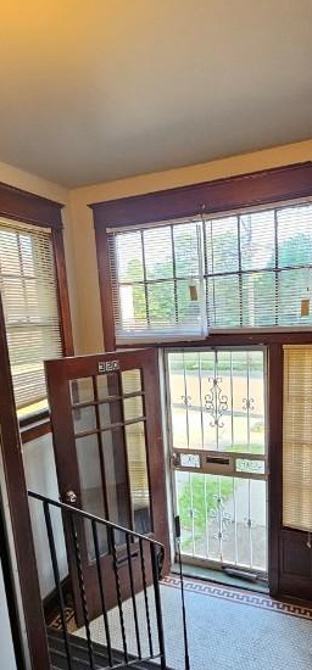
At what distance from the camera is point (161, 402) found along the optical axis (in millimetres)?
3174

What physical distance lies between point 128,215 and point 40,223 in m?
0.64

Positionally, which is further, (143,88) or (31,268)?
(31,268)

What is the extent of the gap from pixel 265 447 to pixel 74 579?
1.63m

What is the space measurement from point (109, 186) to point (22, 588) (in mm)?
2833

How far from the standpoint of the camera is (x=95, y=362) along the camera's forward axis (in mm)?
2698

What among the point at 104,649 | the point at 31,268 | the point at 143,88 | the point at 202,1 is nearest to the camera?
the point at 202,1

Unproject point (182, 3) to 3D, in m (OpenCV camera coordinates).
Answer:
(0.09, -1.09, 1.46)

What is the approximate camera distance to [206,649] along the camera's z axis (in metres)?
2.35

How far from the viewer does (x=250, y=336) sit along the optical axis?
2790mm

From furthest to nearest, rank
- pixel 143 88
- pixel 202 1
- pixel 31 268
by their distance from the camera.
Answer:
1. pixel 31 268
2. pixel 143 88
3. pixel 202 1

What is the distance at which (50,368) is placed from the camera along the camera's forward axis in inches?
97.2

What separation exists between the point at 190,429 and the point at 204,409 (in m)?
0.22

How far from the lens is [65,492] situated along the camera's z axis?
2.47 m

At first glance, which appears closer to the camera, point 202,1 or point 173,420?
point 202,1

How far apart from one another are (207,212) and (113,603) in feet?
9.67

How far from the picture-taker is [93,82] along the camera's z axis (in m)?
1.87

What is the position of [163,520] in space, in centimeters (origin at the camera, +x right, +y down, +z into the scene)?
(6, 151, 301)

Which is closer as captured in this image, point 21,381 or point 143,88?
point 143,88

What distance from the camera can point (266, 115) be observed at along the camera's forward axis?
7.31 ft

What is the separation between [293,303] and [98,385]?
4.77 feet

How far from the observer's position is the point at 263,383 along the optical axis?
284cm

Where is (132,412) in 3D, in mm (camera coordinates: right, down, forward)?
(-179, 600, 2940)
